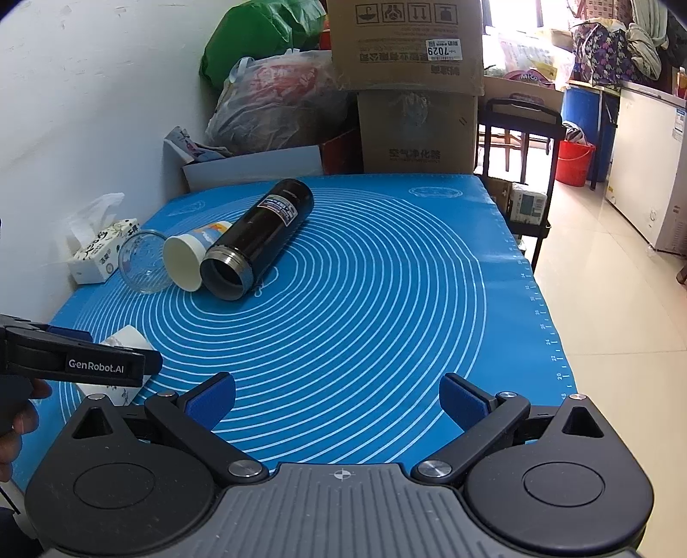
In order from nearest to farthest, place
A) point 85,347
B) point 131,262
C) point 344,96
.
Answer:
point 85,347, point 131,262, point 344,96

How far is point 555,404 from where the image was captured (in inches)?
7.93

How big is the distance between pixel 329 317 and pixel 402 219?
21.6 centimetres

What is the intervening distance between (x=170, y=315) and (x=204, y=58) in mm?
825

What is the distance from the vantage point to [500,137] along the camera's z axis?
165.1 centimetres

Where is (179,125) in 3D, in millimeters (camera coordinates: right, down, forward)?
(-423, -462, 674)

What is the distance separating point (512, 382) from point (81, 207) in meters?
0.70

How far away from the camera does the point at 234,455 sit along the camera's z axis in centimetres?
6.2

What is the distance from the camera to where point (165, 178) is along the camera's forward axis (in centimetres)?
66.7

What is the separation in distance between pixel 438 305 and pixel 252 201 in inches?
16.76

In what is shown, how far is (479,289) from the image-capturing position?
0.31m

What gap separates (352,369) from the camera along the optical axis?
0.848 ft

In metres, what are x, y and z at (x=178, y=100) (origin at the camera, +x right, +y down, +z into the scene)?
(-0.426, -0.529, 0.644)

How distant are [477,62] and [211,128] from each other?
2.061ft

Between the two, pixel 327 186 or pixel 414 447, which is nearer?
pixel 414 447

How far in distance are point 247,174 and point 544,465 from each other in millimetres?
732

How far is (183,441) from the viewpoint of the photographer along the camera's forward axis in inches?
2.55

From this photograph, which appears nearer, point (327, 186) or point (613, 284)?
point (327, 186)

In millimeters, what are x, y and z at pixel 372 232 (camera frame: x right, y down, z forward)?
(42, -93, 428)

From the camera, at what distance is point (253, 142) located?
0.64 metres

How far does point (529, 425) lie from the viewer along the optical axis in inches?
3.16

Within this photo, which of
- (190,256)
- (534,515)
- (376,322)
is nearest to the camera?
(534,515)

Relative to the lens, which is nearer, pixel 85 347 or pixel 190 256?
pixel 85 347
